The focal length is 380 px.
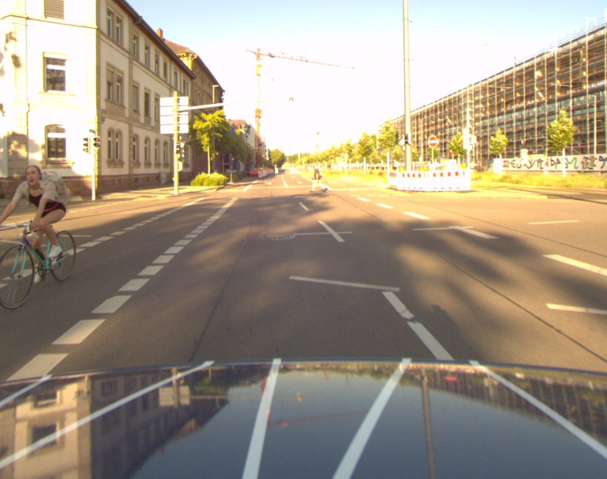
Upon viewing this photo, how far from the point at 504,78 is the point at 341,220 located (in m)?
79.1

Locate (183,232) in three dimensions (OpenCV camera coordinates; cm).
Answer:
(-309, -20, 967)

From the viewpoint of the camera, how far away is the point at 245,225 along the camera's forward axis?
10749 millimetres

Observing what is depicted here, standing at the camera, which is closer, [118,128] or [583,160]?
[118,128]

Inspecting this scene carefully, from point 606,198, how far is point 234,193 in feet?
61.3

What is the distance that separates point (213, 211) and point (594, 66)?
2582 inches

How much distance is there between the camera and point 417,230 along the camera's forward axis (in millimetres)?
9589

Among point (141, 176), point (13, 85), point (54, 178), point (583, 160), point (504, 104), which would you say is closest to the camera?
point (13, 85)

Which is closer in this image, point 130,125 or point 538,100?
point 130,125

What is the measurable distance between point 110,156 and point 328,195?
13.6m

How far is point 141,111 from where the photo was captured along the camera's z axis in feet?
87.4

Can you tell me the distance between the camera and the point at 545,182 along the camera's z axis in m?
28.4

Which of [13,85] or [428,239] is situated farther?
[13,85]

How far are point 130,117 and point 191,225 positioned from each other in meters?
17.5

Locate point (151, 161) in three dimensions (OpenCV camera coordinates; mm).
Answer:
(-12272, -6230, 29221)

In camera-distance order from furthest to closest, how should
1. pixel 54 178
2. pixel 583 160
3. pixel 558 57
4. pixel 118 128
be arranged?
1. pixel 558 57
2. pixel 583 160
3. pixel 118 128
4. pixel 54 178

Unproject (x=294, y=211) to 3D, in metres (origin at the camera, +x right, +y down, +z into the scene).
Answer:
(-0.41, -1.07, 13.98)

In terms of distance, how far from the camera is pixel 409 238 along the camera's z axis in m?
8.54

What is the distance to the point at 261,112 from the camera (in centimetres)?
7593

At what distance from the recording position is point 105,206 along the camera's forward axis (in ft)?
54.1

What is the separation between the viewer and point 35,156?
18456 mm

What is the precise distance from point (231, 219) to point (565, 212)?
10267mm

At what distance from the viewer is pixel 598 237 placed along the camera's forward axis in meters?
8.43
